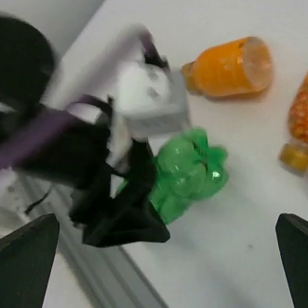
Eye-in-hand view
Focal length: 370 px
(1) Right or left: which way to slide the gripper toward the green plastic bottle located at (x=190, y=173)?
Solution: right
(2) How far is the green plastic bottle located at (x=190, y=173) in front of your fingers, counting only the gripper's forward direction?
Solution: ~11.4 cm
